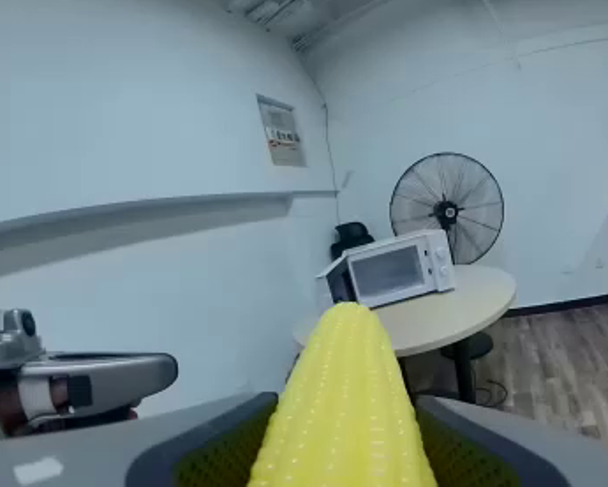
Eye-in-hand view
The distance from the camera to the white microwave at (393, 270) comes out to 1.1 m.
The camera depth at the round table at (481, 307) is 0.7 m.
The spot at pixel (355, 59) has a depth from the camera of 2.3 m.
Between the spot at pixel (499, 184) and the spot at pixel (307, 52), the greater distance from the camera belongs to the spot at pixel (307, 52).
From the spot at pixel (307, 52) to the round table at (481, 307) it is 2.9 m.
